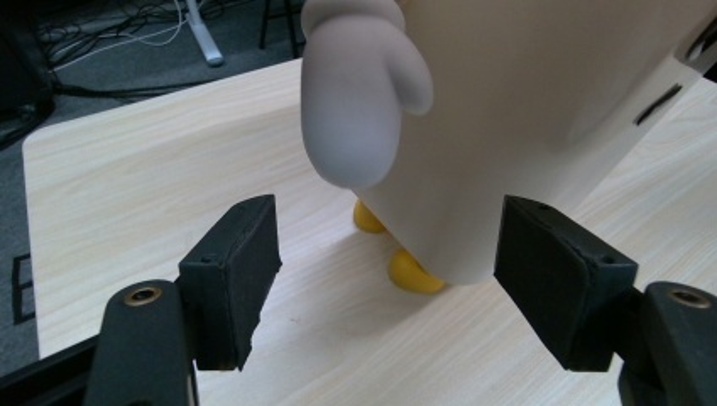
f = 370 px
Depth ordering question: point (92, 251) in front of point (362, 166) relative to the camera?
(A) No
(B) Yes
A

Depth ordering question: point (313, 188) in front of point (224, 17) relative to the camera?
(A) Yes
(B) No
A

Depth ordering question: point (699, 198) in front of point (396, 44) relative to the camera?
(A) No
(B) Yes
A

